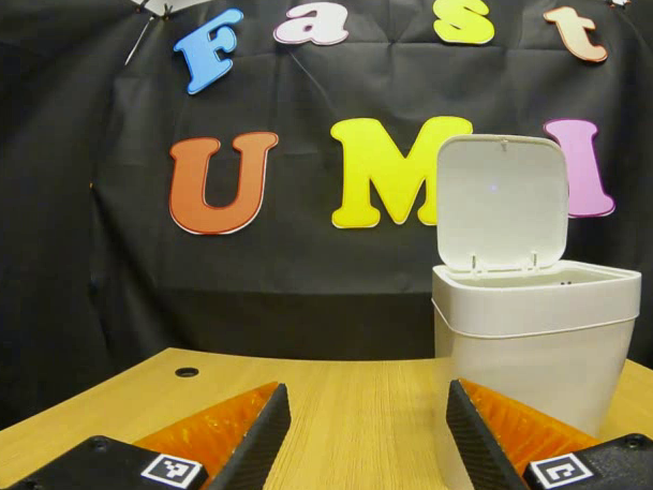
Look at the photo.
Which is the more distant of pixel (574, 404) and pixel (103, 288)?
pixel (103, 288)

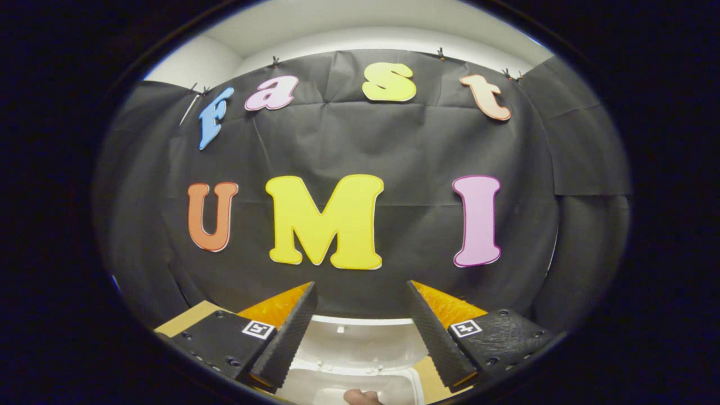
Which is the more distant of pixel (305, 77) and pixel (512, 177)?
pixel (305, 77)

